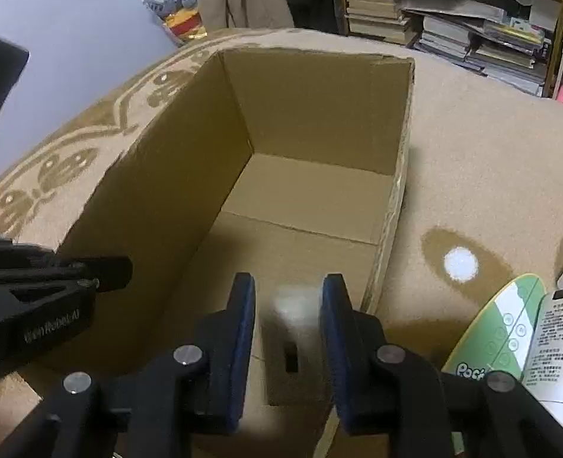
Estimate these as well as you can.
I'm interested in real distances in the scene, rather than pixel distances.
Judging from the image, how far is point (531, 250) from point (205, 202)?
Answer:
25.1 centimetres.
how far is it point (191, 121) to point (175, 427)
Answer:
21.0 centimetres.
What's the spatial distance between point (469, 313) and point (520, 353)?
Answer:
4.6 centimetres.
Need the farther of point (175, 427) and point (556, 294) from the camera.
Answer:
Point (556, 294).
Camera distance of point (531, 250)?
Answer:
22.5 centimetres.
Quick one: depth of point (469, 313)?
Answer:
21.2 centimetres.
